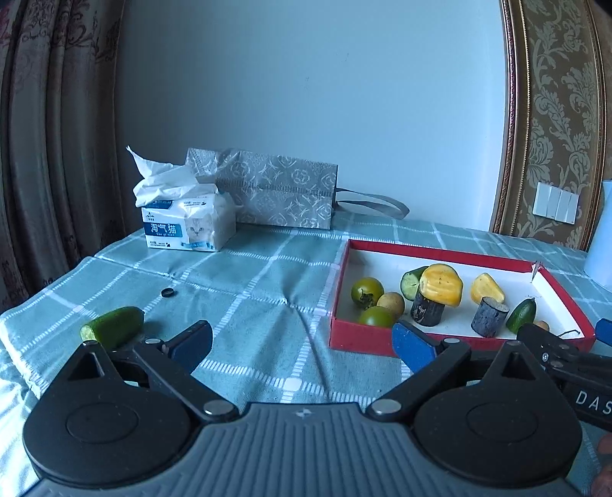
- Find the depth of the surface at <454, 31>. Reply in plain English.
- 51.2cm or so.
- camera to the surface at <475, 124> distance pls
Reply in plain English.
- The depth is 61.2cm.
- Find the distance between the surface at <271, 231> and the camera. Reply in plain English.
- Close to 50.0cm.
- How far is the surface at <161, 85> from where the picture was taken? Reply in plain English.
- It's 74.8cm away.
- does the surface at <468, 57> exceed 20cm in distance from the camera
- yes
